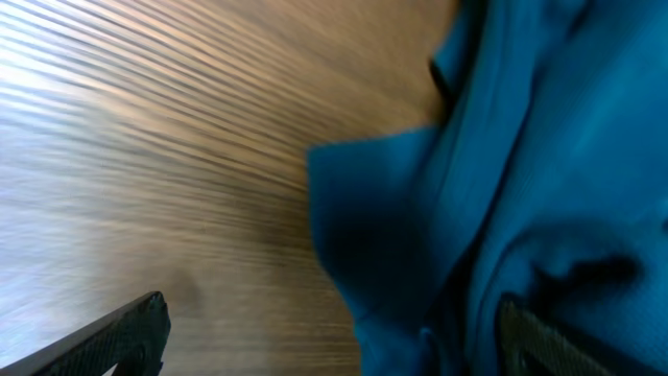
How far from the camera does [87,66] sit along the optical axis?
0.322 ft

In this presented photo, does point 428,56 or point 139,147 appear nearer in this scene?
point 139,147

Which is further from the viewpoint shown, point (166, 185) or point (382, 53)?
point (382, 53)

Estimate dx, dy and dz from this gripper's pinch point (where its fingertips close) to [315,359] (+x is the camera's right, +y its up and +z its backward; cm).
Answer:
(-0.7, -4.2, -5.4)

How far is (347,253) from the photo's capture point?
0.142 metres

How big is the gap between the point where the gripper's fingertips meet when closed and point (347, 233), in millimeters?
49

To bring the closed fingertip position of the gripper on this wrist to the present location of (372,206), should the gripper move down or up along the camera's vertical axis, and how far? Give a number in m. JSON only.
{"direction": "up", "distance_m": 0.026}

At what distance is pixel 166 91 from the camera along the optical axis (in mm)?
108

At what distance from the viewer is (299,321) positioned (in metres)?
0.142

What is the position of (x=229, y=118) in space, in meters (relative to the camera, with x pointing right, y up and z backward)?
(-0.037, 0.024, -0.117)

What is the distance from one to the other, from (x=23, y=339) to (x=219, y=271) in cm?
6.0

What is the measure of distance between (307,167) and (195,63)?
0.052 m

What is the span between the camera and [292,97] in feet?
0.410

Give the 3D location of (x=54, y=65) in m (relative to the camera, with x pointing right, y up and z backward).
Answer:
(-0.080, 0.035, -0.095)

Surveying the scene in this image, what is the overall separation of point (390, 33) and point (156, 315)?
5.06 inches

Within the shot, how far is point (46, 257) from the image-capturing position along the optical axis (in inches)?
4.02

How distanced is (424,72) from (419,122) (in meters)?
0.022

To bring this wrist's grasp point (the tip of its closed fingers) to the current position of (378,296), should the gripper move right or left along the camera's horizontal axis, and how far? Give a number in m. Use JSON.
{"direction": "right", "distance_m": 0.020}

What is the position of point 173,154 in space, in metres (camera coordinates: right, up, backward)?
(-0.053, 0.012, -0.112)

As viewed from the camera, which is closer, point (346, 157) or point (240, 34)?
point (240, 34)

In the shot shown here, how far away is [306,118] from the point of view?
128 mm

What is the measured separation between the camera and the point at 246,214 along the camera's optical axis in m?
0.125

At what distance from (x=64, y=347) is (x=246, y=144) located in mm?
76

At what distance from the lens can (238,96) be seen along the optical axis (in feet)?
0.384

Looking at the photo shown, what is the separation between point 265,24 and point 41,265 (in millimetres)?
105
